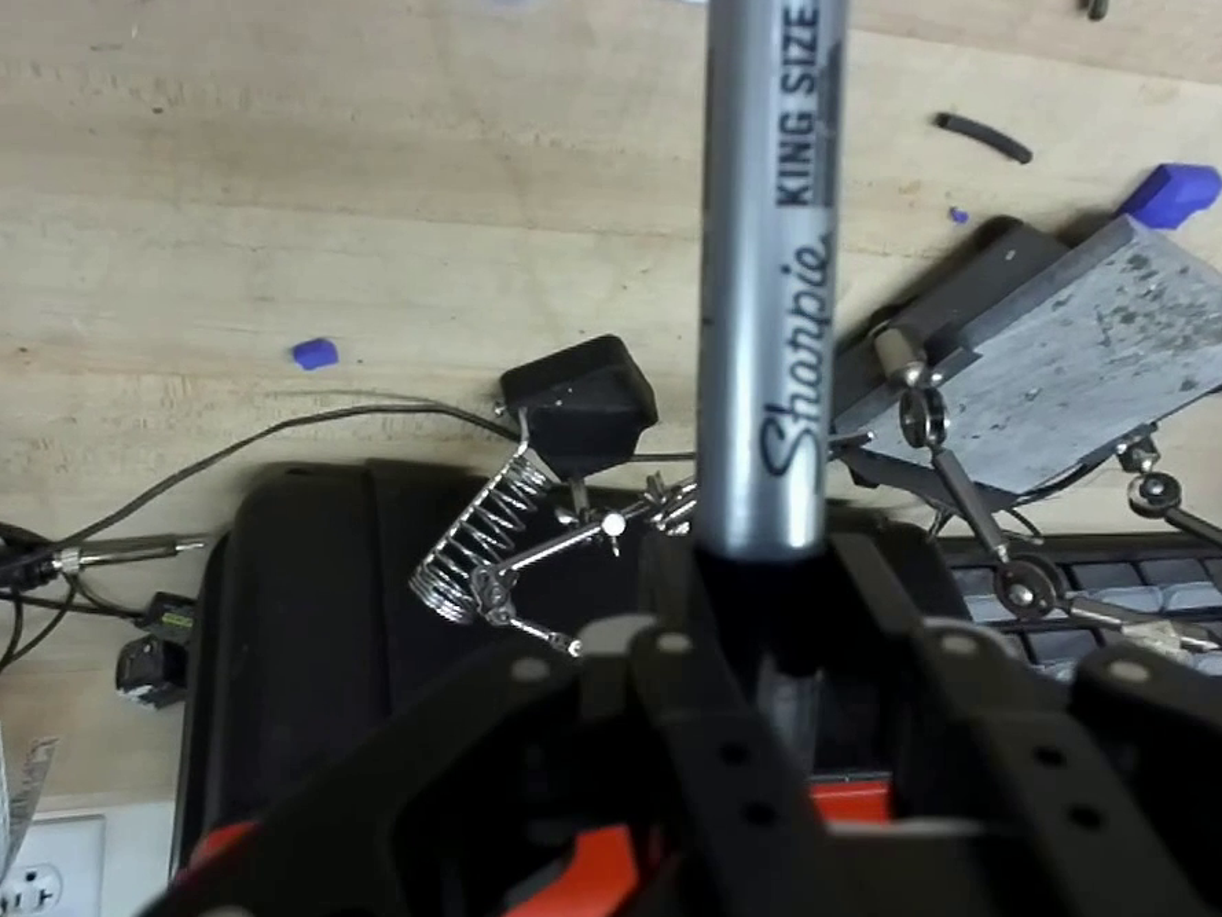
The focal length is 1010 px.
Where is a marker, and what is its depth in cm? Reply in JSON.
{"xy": [771, 275], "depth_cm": 15.1}
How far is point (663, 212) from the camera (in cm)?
36.0
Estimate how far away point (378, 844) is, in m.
0.091
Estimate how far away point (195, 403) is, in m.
0.414
